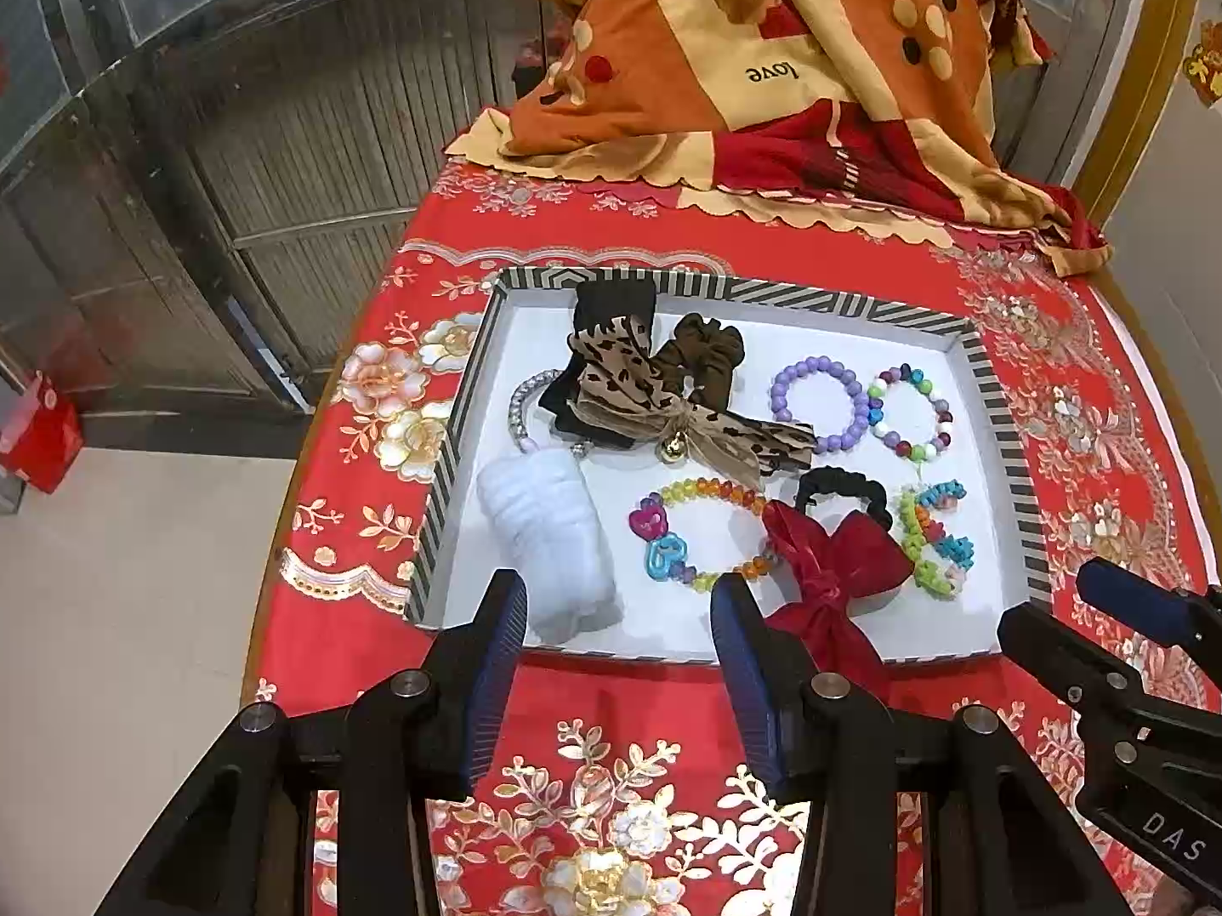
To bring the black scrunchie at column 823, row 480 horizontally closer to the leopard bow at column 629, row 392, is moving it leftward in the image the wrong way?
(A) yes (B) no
B

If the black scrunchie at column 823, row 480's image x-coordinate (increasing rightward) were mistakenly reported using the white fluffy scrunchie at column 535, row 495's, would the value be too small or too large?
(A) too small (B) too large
A

